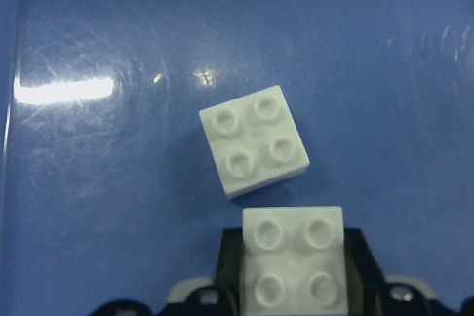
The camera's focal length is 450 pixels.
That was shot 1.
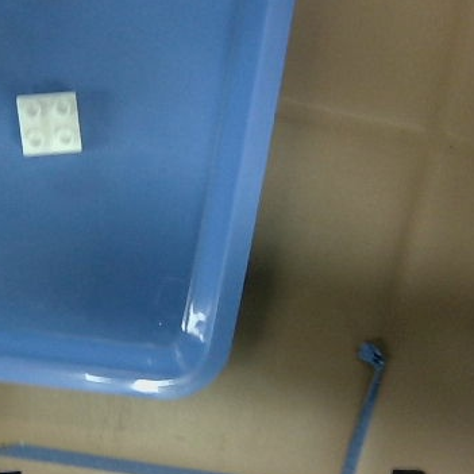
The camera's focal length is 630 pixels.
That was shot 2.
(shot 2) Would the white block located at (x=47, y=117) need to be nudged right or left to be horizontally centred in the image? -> right
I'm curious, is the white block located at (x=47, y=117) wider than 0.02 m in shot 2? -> yes
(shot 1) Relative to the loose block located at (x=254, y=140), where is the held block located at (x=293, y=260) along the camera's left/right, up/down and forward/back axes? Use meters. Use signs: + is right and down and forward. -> (0.013, 0.035, -0.023)
